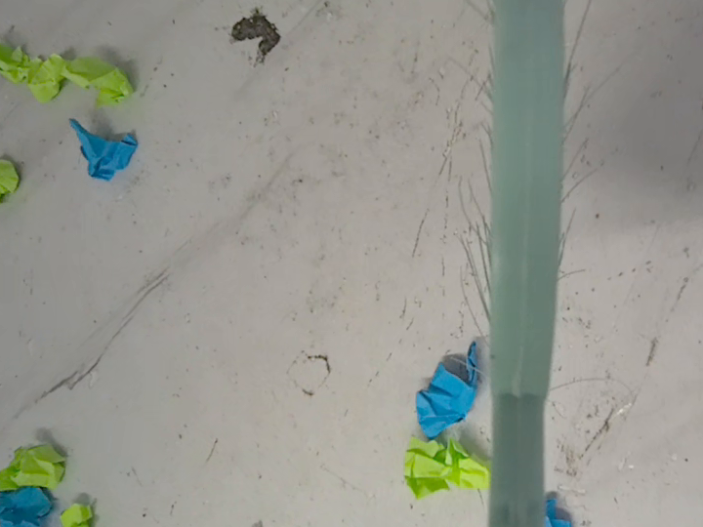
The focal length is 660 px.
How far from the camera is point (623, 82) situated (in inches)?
10.26

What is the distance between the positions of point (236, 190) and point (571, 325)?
19.3 cm

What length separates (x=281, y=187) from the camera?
0.356m

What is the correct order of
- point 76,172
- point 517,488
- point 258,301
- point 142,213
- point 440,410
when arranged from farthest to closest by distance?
point 76,172, point 142,213, point 258,301, point 440,410, point 517,488

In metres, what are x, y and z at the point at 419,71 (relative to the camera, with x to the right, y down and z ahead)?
(0.035, -0.084, 0.317)

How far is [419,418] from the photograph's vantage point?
0.299 meters

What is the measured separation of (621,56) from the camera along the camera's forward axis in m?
0.262

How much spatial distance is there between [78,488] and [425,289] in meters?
0.244

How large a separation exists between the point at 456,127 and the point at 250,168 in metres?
0.118

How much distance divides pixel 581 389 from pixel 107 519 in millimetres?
282

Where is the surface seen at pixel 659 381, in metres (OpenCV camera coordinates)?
(0.122, 0.043, 0.241)

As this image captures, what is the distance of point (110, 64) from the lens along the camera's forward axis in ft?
1.358

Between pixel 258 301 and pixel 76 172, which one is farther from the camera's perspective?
pixel 76 172

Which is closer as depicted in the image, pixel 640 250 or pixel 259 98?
pixel 640 250

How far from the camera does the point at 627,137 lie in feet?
0.845

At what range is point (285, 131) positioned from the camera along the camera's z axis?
35.7 centimetres

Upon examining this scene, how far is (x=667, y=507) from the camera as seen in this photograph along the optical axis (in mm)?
234

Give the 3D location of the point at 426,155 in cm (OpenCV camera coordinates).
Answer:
(3.7, -4.7, 31.0)

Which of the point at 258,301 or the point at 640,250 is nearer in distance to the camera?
the point at 640,250

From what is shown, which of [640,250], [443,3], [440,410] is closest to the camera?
[640,250]

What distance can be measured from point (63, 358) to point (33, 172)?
0.364 feet

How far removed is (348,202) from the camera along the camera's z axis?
33.2 centimetres

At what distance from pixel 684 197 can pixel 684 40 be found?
0.060 meters
